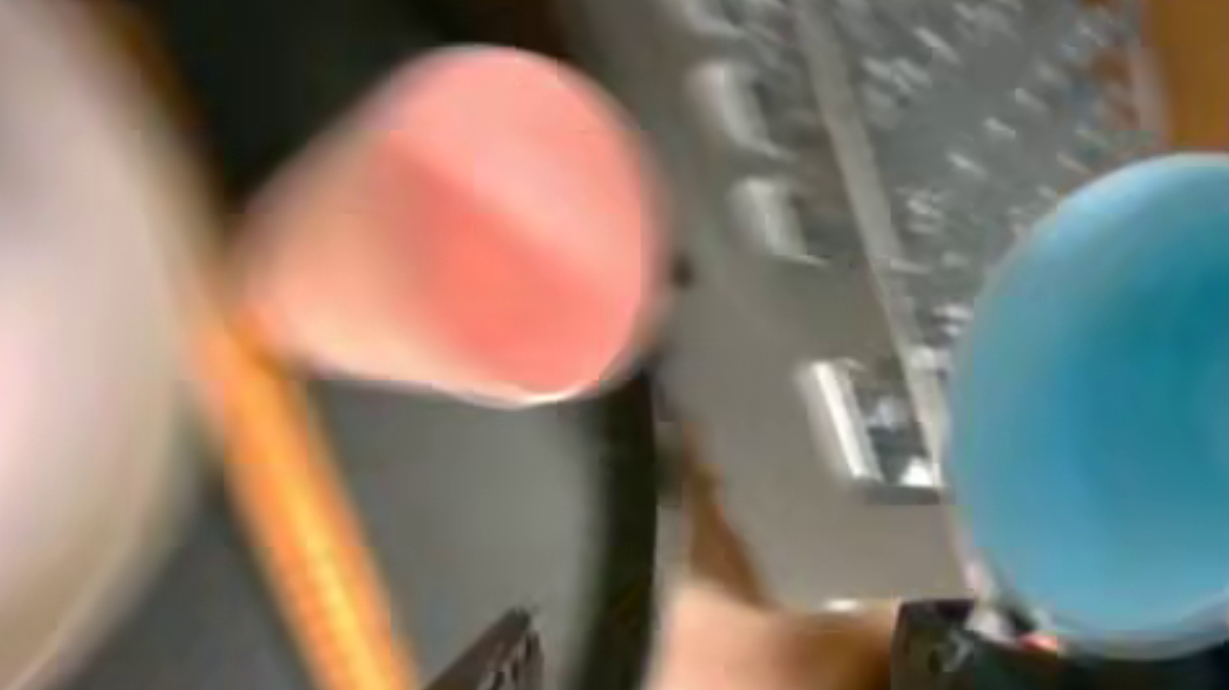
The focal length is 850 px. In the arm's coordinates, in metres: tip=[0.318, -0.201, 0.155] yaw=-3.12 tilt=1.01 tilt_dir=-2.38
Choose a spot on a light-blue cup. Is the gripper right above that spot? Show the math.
Light-blue cup: at (1126, 456)
Where the gripper would land: (189, 553)
Error right in the image ≈ 0.083 m
Error up in the image ≈ 0.024 m
Image right, in the arm's axes = (cos(yaw), sin(yaw)) = (cos(-3.12), sin(-3.12)) = (-1.000, -0.022)
Image up, in the arm's axes = (-sin(yaw), cos(yaw)) = (0.022, -1.000)
Move = error right · image right + error up · image up = 0.083 · (-1.000, -0.022) + 0.024 · (0.022, -1.000) = (-0.082, -0.026) m
Target = tip + move = (0.318, -0.201) + (-0.082, -0.026) = (0.236, -0.227) m
Length of the move = √((-0.082)² + (-0.026)²) = 0.086 m
Lined up (within 0.02 m)? 0.086 ≥ 0.02, so no
